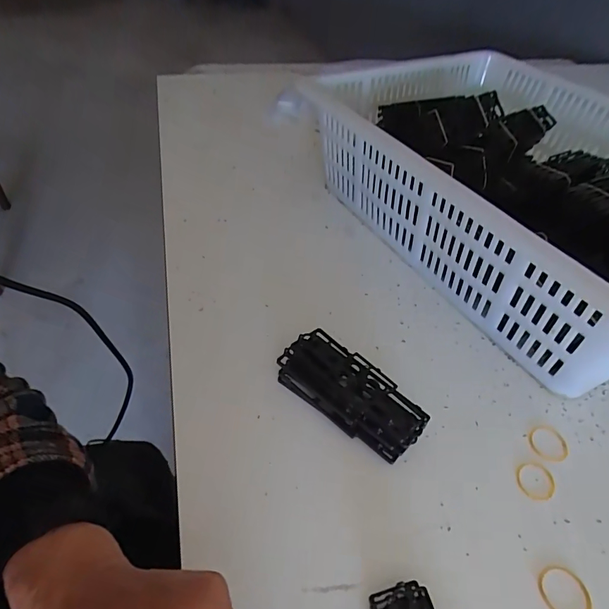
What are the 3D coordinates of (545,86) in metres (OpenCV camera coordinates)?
(0.366, -0.331, 0.635)

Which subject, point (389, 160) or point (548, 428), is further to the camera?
point (389, 160)

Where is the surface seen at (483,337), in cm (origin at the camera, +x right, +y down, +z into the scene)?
(18.6, 3.4, 43.5)

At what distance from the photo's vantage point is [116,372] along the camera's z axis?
1.43 m

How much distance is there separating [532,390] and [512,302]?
0.09 meters

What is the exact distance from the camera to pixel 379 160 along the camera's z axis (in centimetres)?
45.2

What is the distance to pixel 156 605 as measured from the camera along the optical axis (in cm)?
19.7

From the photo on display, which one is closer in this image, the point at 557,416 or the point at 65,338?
the point at 557,416

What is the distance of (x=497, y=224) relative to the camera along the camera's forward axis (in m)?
0.34

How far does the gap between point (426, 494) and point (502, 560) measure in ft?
0.21

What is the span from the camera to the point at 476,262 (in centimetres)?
39.7

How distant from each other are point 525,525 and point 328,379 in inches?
7.04

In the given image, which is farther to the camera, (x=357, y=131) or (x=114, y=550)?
(x=357, y=131)

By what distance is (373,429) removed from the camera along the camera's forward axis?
32.9cm

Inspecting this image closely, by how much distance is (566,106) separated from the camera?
0.62 metres

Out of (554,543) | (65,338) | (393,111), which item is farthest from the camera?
(65,338)

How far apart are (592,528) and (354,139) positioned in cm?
41.8

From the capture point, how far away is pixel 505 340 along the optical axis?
1.353 feet

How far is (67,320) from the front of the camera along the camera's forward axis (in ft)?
4.59

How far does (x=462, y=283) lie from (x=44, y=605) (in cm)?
40.2

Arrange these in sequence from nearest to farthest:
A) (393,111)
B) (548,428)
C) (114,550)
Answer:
1. (114,550)
2. (548,428)
3. (393,111)

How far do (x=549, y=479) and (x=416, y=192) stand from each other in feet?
0.93

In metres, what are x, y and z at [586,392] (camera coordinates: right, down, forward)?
(0.263, 0.082, 0.391)
